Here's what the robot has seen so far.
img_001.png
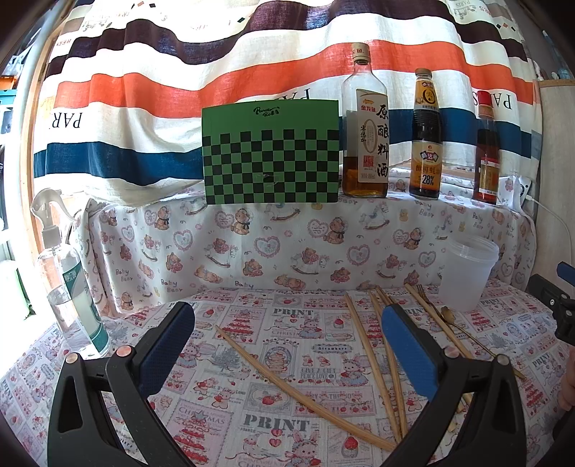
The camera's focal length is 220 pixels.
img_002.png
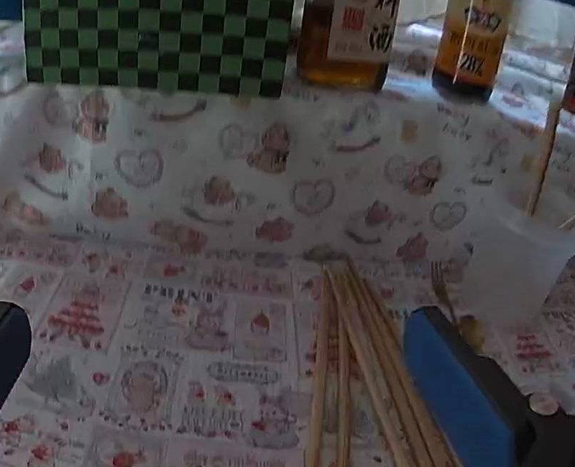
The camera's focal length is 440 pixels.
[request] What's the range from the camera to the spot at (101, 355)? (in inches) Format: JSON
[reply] {"value_in": 10.0}
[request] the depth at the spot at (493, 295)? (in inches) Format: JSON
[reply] {"value_in": 13.1}
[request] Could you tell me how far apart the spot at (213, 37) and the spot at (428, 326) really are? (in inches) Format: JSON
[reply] {"value_in": 8.5}
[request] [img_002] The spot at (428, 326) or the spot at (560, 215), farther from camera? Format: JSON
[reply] {"value": "spot at (560, 215)"}
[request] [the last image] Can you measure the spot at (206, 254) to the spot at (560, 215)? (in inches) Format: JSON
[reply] {"value_in": 12.1}
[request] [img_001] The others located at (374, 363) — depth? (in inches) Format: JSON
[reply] {"value_in": 7.6}
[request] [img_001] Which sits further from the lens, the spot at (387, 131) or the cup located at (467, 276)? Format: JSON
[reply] {"value": "spot at (387, 131)"}
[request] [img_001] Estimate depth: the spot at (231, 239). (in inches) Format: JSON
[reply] {"value_in": 12.5}
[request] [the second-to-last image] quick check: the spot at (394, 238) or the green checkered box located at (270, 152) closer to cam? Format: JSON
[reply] {"value": "green checkered box located at (270, 152)"}
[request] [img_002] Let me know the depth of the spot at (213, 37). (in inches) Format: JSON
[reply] {"value_in": 9.7}
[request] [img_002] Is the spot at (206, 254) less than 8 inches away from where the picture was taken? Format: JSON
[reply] {"value": false}
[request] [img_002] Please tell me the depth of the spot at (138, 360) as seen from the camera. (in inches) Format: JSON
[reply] {"value_in": 10.2}
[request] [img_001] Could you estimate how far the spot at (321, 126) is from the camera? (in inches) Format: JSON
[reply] {"value_in": 9.3}
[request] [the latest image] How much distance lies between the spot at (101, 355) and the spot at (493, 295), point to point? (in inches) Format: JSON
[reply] {"value_in": 11.7}
